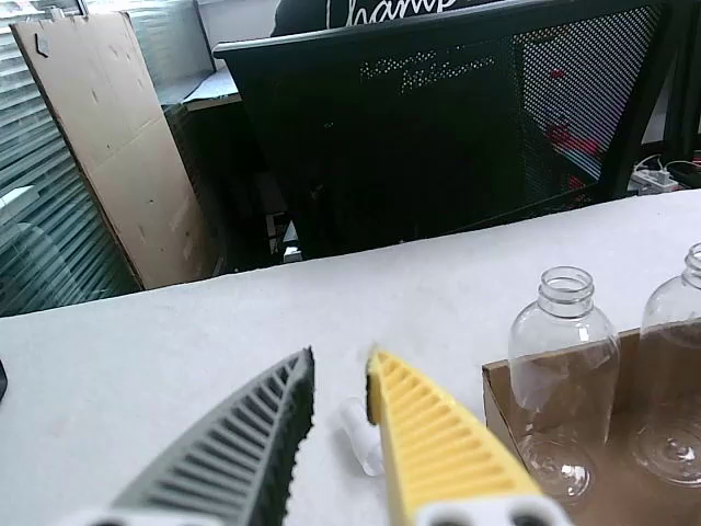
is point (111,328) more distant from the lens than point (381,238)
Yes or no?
No.
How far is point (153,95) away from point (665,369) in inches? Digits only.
55.5
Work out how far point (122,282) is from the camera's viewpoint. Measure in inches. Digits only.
45.3
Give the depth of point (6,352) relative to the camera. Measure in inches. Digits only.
16.8
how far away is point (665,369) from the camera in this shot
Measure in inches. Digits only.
8.6
